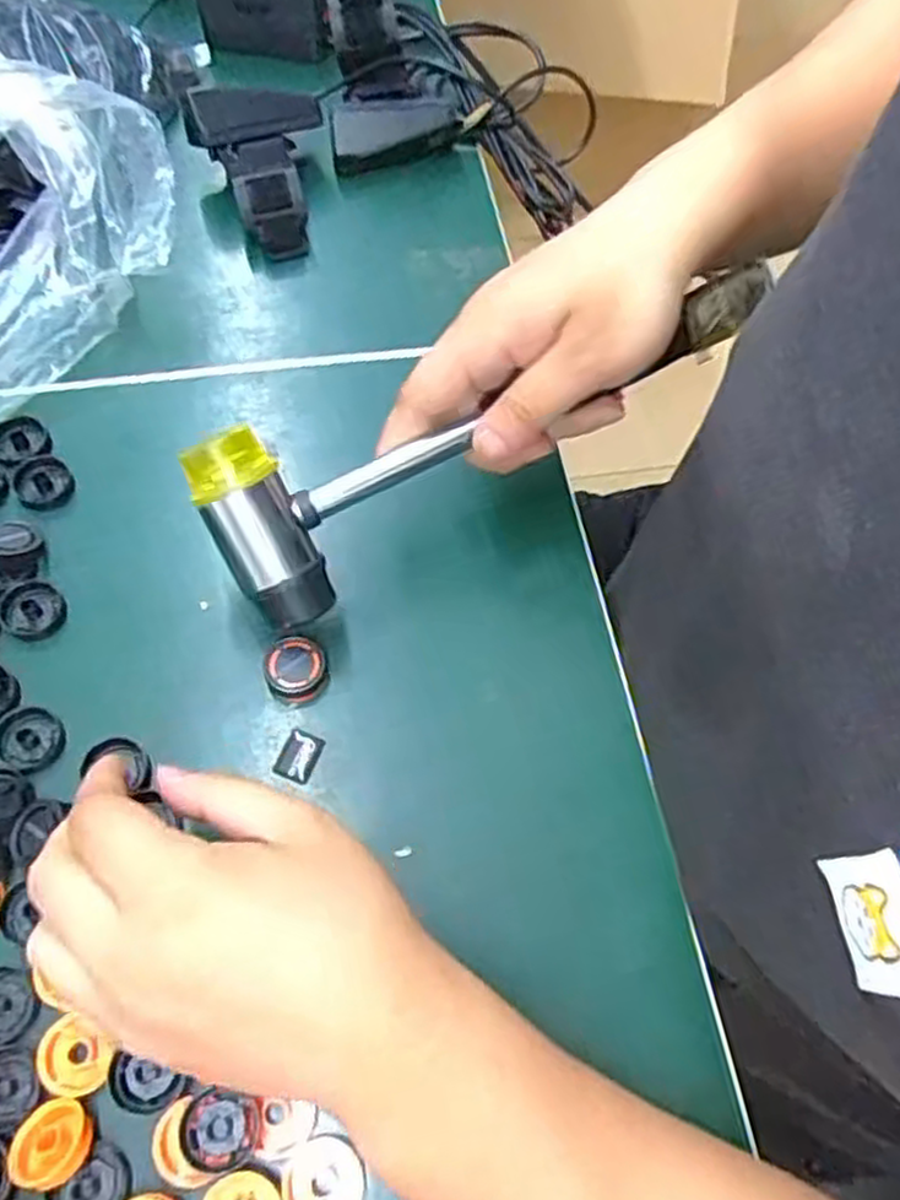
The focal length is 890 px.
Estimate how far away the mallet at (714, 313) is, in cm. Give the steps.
Edges: (217, 549), (771, 272)
Actual size ~ 24.7 cm
Size in pixels = sqrt((771 - 217)**2 + (549 - 272)**2) = 619 px
Distance from the camera = focal length * actual size / size in pixels = 890 * 24.7 / 619 = 35.5 cm
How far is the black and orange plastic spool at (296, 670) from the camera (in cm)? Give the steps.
Edges: (296, 635), (296, 705)
Actual size ~ 2.9 cm
Size in pixels = 705 - 635 = 70 px
Distance from the camera = focal length * actual size / size in pixels = 890 * 2.9 / 70 = 36.9 cm
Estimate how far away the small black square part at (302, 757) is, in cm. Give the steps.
Edges: (311, 733), (287, 781)
Actual size ~ 2.2 cm
Size in pixels = sqrt((311 - 287)**2 + (781 - 733)**2) = 54 px
Distance from the camera = focal length * actual size / size in pixels = 890 * 2.2 / 54 = 36.3 cm
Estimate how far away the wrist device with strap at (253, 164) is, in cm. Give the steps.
Edges: (272, 90), (272, 261)
Actual size ~ 9.2 cm
Size in pixels = 261 - 90 = 171 px
Distance from the camera = focal length * actual size / size in pixels = 890 * 9.2 / 171 = 47.9 cm
